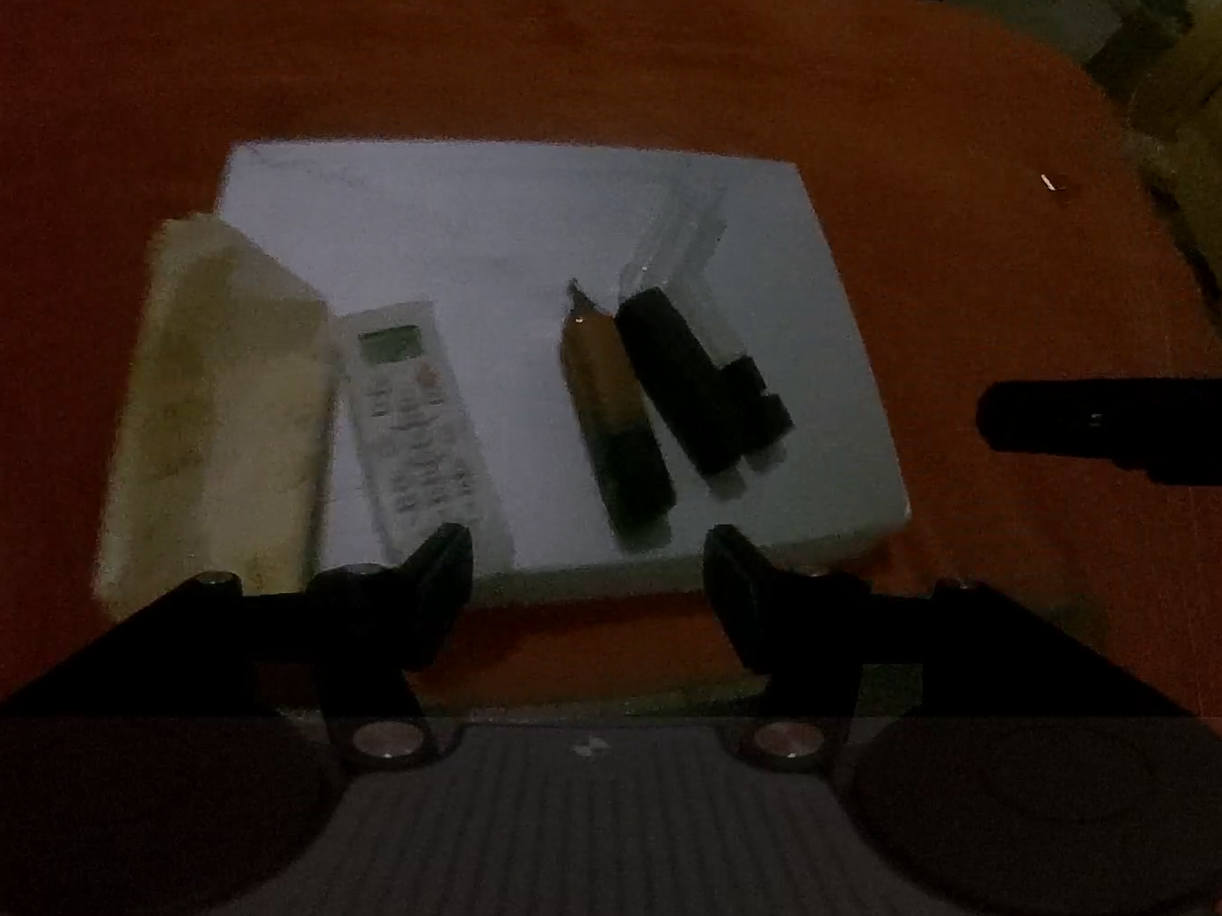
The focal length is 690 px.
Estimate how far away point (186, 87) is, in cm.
39.3
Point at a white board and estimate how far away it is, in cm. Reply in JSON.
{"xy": [506, 220], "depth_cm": 34.9}
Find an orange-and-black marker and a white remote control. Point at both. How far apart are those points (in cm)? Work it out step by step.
Orange-and-black marker: at (615, 413), depth ≈ 28.9 cm
White remote control: at (413, 421), depth ≈ 27.3 cm
Offset in the image plane ≈ 8.2 cm
Depth offset = 28.9 − 27.3 = 1.6 cm
Total distance = √(offset in the image plane² + depth offset²) = √(8.2² + 1.6²) = 8.4 cm
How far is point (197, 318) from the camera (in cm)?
22.1
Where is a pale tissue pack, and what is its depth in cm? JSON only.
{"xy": [217, 403], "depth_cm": 23.3}
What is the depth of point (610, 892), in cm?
4.1
